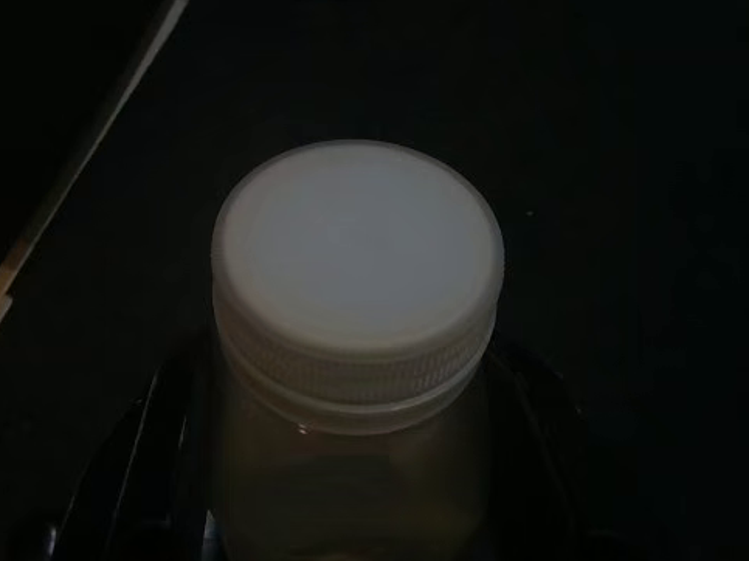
How broad is the white cap?
1: 0.061m
2: 0.033m
2: 0.033m
What's the camera depth reading for the white cap?
1: 0.035m
2: 0.319m
3: 0.152m
4: 0.072m
4: 0.072m
